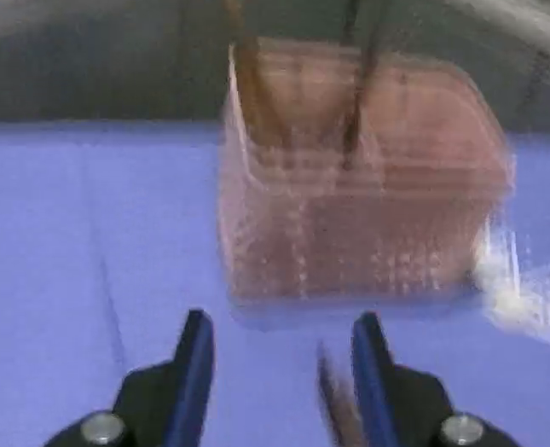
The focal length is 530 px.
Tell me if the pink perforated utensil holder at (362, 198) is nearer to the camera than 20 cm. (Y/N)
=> N
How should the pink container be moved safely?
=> Grip it gently and keep it level so the things standing in it don't tip out.
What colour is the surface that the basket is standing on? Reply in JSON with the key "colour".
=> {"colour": "blue"}
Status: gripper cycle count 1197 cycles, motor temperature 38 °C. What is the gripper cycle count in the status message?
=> 1197 cycles
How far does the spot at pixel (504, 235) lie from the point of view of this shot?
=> ~42.1 cm
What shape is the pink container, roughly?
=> A rectangular box with rounded corners
